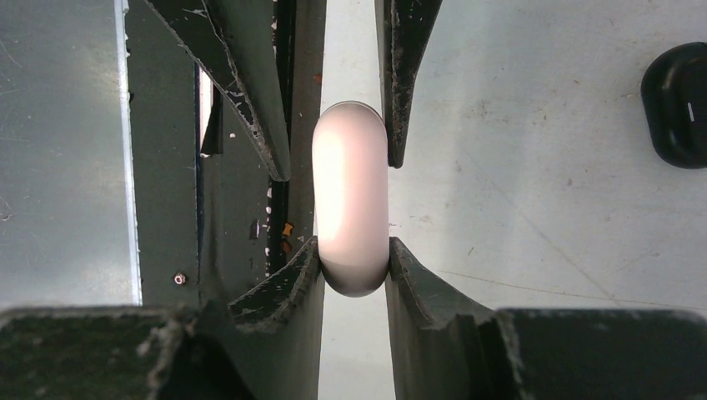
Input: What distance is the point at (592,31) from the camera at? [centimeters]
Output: 21
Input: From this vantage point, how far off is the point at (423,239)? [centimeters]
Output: 25
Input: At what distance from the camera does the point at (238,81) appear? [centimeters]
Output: 10
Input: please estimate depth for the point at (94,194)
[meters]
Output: 0.30
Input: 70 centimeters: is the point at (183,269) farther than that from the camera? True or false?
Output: False
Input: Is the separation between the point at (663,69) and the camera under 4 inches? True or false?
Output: False
